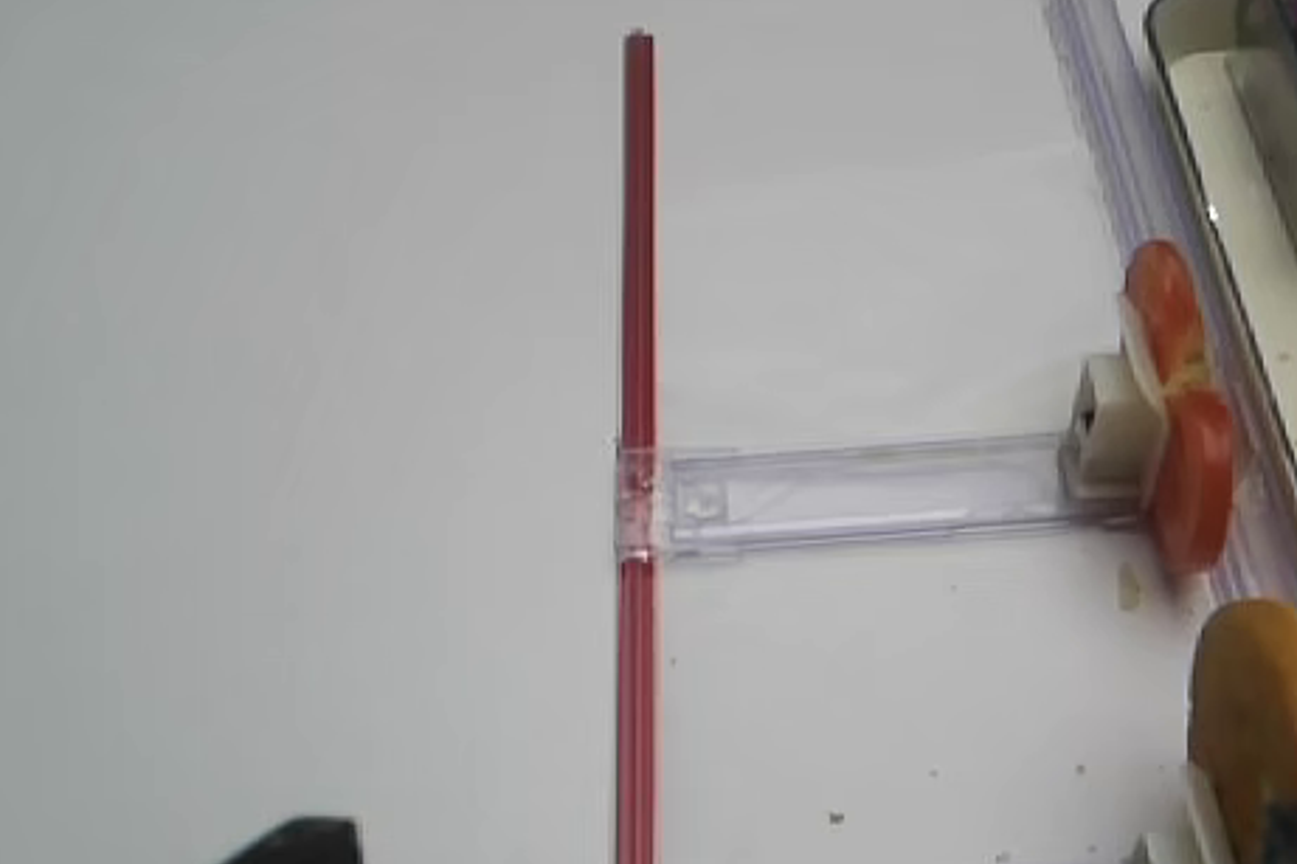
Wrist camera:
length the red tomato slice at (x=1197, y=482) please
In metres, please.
Approx. 0.05 meters.
